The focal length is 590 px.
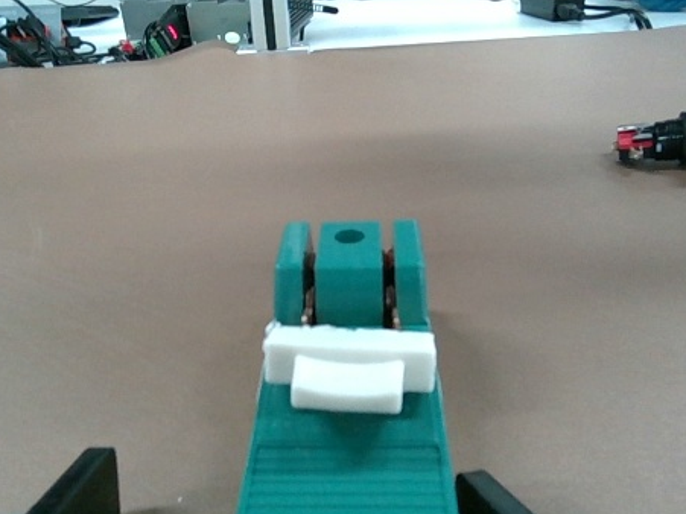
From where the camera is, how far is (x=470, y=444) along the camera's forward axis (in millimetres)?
163

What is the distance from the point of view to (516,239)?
0.263 meters

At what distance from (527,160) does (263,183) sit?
0.153 meters

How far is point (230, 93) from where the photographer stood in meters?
0.511

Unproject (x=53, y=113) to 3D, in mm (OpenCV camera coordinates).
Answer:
(-243, -121, 488)

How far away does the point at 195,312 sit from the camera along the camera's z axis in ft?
0.738

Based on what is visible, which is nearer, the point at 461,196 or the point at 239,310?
the point at 239,310

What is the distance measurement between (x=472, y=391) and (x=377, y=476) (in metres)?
0.071

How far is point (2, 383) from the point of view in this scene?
19.3cm

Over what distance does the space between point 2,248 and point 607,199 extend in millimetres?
297

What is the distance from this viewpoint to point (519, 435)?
0.542 feet

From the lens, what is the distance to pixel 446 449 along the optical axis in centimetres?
12.4

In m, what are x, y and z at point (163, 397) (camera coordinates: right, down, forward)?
(-0.057, 0.045, 0.185)

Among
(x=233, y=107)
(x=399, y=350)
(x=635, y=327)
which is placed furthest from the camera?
(x=233, y=107)

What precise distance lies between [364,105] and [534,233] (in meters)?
0.229

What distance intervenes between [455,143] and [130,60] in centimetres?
48.9

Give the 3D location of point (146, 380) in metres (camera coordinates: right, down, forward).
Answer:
(-0.065, 0.041, 0.192)

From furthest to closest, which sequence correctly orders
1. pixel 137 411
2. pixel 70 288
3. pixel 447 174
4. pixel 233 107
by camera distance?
pixel 233 107
pixel 447 174
pixel 70 288
pixel 137 411

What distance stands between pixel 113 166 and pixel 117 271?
141mm

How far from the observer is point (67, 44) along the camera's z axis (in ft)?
2.492

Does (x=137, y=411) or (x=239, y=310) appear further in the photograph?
(x=239, y=310)

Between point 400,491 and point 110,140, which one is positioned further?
point 110,140

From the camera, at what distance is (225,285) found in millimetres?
241
